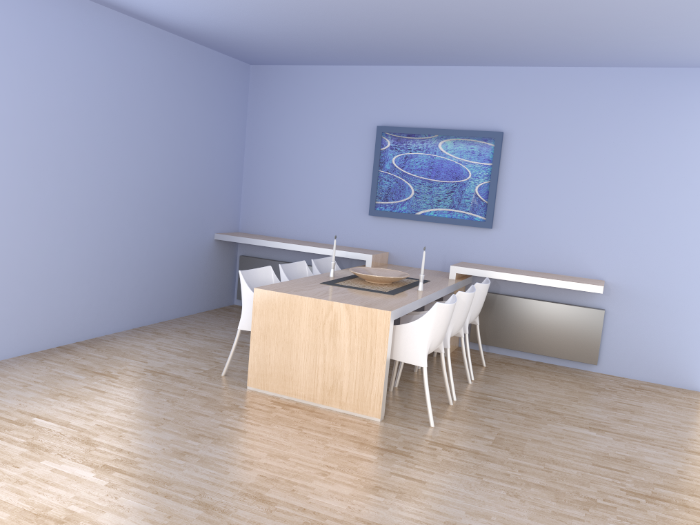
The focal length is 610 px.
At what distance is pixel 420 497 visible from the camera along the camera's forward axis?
2965 millimetres

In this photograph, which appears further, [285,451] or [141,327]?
[141,327]

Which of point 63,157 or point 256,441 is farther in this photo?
point 63,157

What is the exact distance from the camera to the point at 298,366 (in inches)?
161

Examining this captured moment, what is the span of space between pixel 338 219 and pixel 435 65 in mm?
1808

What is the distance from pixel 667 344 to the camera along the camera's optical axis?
5299 millimetres

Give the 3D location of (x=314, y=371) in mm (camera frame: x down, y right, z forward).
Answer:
(722, -238, 4054)

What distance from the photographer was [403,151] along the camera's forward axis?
6.05 m

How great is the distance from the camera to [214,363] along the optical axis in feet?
15.7

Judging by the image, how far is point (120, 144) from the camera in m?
5.17

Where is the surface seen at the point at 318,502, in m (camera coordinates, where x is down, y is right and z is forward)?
(1.11, -0.15, 2.83)

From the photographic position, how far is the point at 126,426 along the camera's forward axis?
11.4 ft

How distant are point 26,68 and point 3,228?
1133mm

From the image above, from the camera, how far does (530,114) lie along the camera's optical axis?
18.4 ft

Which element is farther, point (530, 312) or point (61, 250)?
point (530, 312)

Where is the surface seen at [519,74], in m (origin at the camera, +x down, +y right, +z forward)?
(-1.73, 1.56, 5.62)

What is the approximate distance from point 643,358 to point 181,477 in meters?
4.19

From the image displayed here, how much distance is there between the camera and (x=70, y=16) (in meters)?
4.56

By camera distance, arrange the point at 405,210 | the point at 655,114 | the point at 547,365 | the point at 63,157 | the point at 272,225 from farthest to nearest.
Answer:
the point at 272,225, the point at 405,210, the point at 547,365, the point at 655,114, the point at 63,157

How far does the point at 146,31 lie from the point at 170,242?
1.91m

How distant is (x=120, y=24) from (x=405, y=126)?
108 inches

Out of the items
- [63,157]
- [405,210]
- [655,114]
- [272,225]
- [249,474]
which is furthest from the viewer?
[272,225]

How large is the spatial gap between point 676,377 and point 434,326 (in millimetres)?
2741
